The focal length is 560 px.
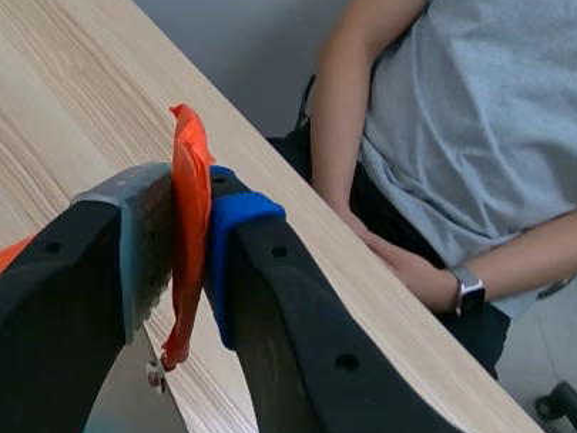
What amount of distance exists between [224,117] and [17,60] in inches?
8.01

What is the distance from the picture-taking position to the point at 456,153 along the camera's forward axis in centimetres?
71.7

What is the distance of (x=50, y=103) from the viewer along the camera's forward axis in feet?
1.580

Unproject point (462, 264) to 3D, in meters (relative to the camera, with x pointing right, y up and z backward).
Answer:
(0.219, -0.059, -0.738)

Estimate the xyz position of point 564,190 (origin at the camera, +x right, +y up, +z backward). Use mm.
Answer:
(355, 35, -750)

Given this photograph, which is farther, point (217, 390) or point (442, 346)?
point (442, 346)

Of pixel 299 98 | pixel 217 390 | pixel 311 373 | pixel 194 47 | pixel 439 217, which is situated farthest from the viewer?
pixel 299 98

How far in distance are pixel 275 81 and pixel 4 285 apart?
3.561 feet

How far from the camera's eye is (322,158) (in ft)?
2.471

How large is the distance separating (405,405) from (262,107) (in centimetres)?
115.1

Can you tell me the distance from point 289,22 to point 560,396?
1096mm

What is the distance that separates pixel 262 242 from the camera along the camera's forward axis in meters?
0.094

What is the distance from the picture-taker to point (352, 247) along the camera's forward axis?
530 mm

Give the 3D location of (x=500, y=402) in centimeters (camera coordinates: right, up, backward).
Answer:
(18.0, -15.8, -50.5)

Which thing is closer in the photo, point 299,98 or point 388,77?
point 388,77

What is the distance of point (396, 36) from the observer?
79.4 centimetres

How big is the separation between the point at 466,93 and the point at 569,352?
1.188 m

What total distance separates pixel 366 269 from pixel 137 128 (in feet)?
0.812

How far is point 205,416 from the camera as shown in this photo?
401 millimetres

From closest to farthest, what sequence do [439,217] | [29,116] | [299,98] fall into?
[29,116]
[439,217]
[299,98]

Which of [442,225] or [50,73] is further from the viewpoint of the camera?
[442,225]

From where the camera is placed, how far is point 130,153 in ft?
1.600

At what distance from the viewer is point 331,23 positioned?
1.002 meters
